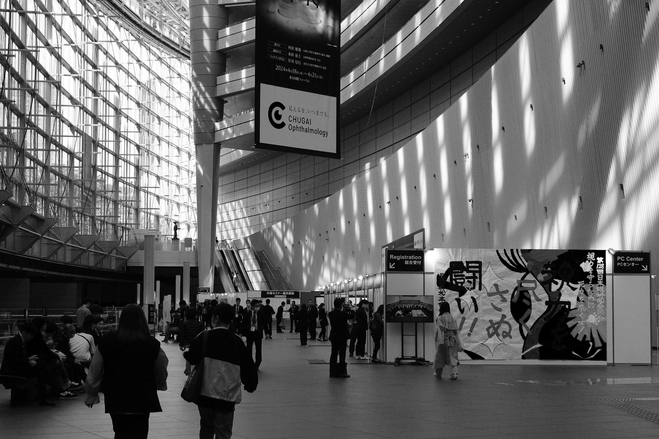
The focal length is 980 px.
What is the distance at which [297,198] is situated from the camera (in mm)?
74983

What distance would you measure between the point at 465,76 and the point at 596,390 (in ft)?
107

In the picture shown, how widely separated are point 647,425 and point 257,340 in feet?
32.8

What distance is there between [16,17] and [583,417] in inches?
1425

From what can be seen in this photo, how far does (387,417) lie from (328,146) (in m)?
7.74

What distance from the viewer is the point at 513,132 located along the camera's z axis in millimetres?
34919

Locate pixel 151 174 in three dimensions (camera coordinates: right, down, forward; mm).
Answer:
(-13198, -3321, 72527)

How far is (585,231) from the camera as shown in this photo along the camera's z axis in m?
29.2

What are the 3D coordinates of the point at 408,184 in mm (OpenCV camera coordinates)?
(3865, -1714, 48325)

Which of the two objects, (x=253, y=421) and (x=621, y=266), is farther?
(x=621, y=266)

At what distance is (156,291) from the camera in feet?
257

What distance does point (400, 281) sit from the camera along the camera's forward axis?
23.6 m

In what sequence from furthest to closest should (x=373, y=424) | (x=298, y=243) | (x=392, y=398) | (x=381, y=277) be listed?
(x=298, y=243), (x=381, y=277), (x=392, y=398), (x=373, y=424)

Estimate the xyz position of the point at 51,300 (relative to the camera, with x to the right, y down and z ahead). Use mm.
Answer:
(-17559, 5108, 61641)

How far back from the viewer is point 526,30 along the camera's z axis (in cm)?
3348

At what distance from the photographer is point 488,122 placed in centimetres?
3726

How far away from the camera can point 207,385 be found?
7.72 m

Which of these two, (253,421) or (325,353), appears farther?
(325,353)

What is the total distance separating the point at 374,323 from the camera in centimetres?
2404

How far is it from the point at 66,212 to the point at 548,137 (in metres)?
28.3

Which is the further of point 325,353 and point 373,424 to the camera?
point 325,353

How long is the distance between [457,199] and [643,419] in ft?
98.1

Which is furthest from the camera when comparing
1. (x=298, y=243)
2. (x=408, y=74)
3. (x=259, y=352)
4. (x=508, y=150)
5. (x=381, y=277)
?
(x=298, y=243)
